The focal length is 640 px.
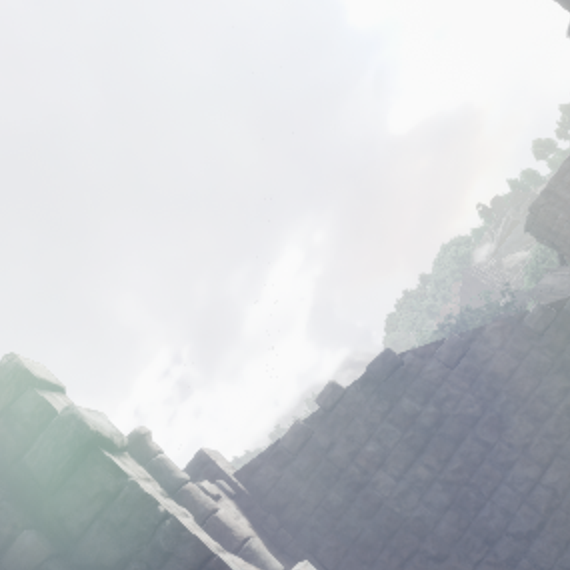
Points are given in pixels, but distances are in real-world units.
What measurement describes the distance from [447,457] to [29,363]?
9943 millimetres

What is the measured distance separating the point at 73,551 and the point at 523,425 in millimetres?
10648

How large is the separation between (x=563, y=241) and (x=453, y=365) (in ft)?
74.3

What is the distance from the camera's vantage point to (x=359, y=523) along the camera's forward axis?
1409cm

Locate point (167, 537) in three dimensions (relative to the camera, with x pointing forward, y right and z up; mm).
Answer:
(5557, -1028, -2054)

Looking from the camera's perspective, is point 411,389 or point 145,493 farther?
point 411,389

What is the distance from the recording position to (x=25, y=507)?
19.2 ft

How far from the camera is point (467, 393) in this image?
47.3ft

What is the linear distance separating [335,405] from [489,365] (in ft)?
10.9

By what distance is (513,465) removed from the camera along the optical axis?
1391cm

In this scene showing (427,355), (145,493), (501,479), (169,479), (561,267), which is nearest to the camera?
(145,493)

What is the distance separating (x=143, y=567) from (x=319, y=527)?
922cm

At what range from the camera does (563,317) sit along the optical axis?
1457 centimetres

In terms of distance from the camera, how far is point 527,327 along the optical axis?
574 inches

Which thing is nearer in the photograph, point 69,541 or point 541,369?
point 69,541

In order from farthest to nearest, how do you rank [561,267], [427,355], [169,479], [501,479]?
1. [561,267]
2. [427,355]
3. [501,479]
4. [169,479]

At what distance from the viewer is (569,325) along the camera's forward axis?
14.5 metres

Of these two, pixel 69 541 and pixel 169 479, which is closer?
pixel 69 541

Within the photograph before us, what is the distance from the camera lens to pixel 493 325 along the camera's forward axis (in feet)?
48.4

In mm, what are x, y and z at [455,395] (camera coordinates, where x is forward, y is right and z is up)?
(14444, 3423, -2169)

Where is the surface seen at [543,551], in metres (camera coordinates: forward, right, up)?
(13.45, 4.65, -4.80)

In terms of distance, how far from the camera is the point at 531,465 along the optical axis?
1386 centimetres

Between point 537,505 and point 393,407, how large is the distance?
10.1ft
